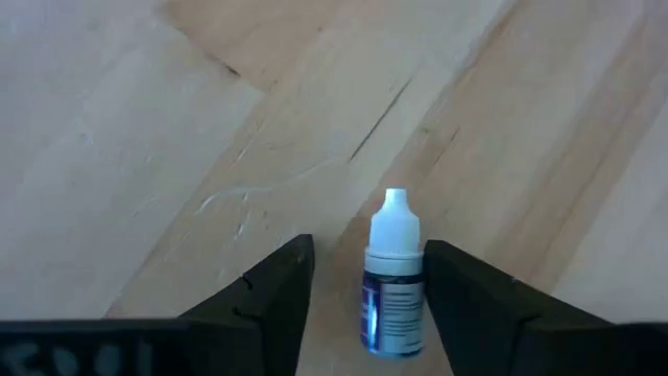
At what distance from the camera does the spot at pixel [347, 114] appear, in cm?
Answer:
~11.2 centimetres
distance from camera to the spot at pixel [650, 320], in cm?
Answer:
~12.9 centimetres
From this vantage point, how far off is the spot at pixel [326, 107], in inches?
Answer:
~4.4 inches
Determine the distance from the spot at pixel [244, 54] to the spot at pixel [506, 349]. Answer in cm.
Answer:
~10.6 centimetres
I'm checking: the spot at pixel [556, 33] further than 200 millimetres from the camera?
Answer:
no
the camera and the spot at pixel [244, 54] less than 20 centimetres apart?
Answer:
yes
